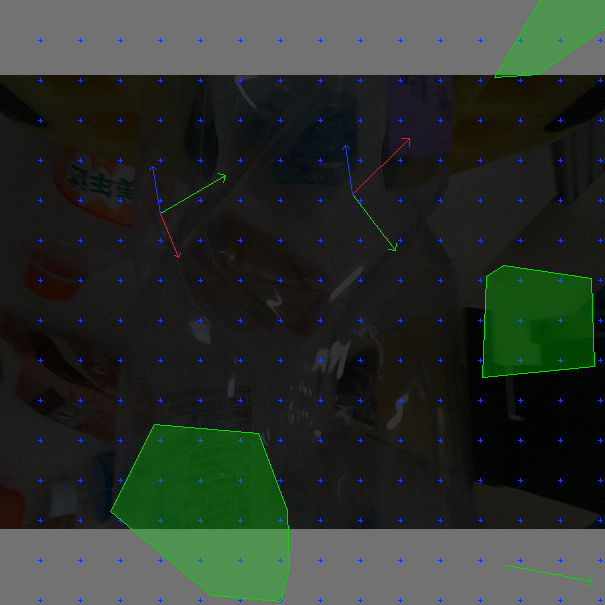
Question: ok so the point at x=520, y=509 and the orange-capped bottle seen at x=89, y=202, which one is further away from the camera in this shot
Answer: the point at x=520, y=509

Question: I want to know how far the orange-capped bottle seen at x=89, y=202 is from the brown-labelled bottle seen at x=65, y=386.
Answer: approx. 0.143 m

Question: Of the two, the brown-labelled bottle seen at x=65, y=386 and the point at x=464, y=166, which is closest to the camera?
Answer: the point at x=464, y=166

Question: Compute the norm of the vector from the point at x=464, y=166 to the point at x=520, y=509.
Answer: approx. 0.390 m

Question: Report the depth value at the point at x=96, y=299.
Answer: approx. 0.284 m

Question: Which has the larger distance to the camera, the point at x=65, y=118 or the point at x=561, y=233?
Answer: the point at x=561, y=233

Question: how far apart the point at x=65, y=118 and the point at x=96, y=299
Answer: approx. 0.256 m

